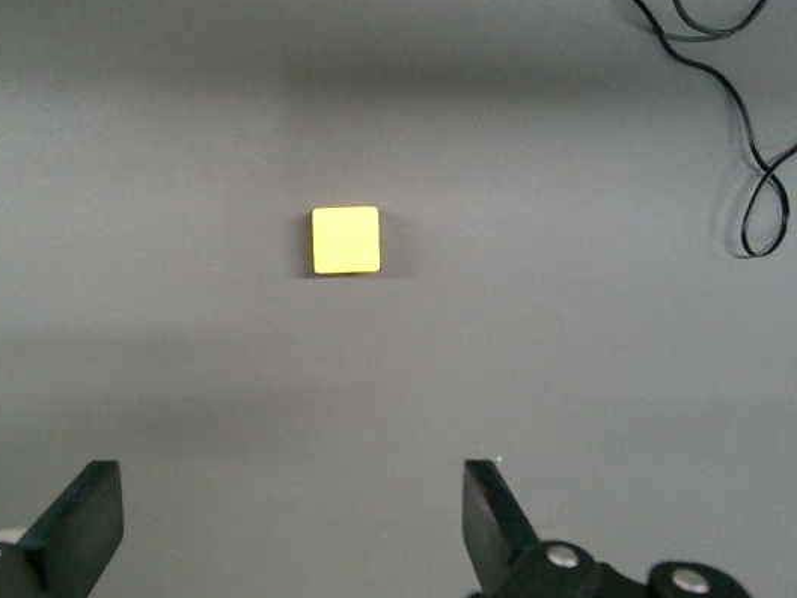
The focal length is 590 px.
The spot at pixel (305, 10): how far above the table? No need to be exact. 0 centimetres.
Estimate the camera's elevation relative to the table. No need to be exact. 50 centimetres.
